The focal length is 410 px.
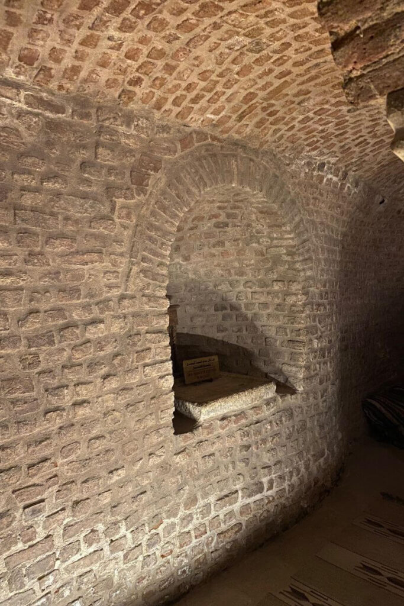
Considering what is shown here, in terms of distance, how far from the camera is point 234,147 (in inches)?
138

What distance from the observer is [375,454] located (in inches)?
216

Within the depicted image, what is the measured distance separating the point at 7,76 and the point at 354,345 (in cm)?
496

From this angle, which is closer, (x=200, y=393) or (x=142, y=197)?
(x=142, y=197)

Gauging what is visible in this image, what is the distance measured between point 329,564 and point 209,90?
3870 mm

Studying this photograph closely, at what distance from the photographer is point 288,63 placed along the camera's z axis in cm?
272

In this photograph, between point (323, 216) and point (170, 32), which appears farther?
point (323, 216)

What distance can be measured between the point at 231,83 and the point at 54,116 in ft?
3.98

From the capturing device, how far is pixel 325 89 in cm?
308

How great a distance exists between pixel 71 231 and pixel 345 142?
299cm

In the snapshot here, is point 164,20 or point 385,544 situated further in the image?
point 385,544

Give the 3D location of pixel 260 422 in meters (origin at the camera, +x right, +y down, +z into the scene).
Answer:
(0.55, 1.12, 3.85)

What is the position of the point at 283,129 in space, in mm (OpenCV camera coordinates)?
(709, -1513, 3609)

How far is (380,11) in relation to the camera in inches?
60.4

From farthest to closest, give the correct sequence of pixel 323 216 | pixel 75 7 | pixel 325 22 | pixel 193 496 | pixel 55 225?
pixel 323 216
pixel 193 496
pixel 55 225
pixel 75 7
pixel 325 22

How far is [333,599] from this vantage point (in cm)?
312

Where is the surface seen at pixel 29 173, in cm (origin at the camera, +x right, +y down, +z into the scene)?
(-96, -73, 231)

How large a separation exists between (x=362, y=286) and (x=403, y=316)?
208cm

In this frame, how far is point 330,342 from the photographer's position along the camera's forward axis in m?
4.74

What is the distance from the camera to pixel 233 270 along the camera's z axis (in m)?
4.55

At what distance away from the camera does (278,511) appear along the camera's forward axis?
13.1ft

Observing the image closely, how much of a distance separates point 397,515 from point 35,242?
425 cm

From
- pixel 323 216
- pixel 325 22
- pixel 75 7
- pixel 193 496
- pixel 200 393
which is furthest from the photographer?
pixel 323 216
